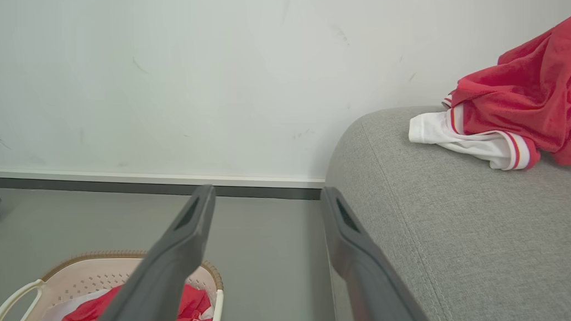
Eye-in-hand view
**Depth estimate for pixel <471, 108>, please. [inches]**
12.8 in

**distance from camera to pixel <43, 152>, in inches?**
27.6 in

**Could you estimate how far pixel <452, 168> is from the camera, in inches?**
12.0 in

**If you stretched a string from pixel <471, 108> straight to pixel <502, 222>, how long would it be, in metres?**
0.149 m

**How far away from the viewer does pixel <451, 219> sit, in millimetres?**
254 mm

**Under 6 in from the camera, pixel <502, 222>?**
no

